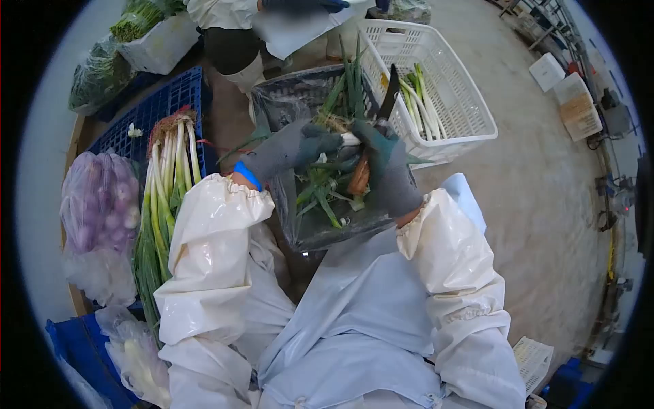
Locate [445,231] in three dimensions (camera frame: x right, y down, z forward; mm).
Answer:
(152, 34, 251)

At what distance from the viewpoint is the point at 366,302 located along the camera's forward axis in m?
0.368

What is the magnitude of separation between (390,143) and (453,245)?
169 mm

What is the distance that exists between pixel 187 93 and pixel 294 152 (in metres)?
0.792

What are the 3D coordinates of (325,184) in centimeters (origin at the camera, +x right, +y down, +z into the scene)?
(-2.7, -7.4, 68.6)

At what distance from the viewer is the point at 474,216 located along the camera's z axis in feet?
1.039

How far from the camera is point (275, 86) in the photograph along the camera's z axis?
0.525 metres

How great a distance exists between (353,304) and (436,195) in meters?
0.254

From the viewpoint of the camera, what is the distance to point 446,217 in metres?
0.255

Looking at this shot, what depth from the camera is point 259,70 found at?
591mm

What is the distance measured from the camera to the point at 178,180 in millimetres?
549

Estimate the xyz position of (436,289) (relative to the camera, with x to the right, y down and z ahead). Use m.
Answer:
(0.153, 0.123, 0.266)

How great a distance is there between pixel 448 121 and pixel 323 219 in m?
0.724

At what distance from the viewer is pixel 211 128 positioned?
797 mm

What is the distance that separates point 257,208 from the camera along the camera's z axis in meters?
0.243

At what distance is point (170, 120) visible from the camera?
1.767 feet
